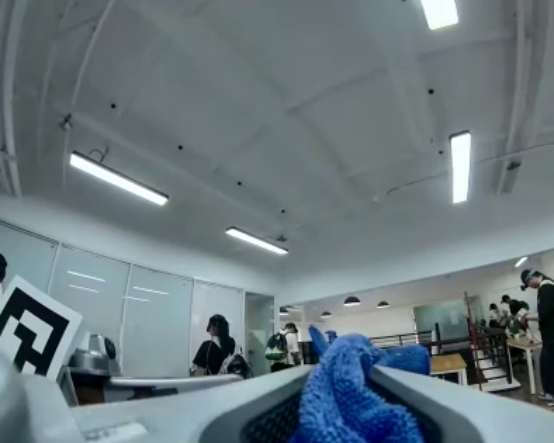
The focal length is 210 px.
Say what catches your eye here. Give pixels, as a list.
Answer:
- cloth (352,439)

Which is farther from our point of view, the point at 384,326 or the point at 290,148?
the point at 384,326

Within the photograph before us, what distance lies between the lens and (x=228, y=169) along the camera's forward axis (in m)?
3.440

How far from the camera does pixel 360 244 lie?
4155mm

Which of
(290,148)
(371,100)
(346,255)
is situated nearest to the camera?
(371,100)

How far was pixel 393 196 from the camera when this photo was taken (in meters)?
3.483

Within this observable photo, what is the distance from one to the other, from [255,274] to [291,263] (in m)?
0.975

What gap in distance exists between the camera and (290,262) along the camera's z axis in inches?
209.17

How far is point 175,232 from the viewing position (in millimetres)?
3913

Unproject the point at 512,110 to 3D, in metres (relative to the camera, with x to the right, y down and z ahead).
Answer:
(2.570, -1.537, 1.443)

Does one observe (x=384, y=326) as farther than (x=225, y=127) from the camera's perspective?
Yes

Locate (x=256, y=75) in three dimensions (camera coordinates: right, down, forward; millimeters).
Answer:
(-289, -1532, 2171)

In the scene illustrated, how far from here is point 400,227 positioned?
3682mm

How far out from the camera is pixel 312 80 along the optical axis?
213.2 centimetres

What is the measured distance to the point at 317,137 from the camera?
2769mm

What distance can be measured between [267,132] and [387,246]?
292.6 cm

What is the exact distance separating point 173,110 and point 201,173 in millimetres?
1057

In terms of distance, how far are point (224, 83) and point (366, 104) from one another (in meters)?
1.574
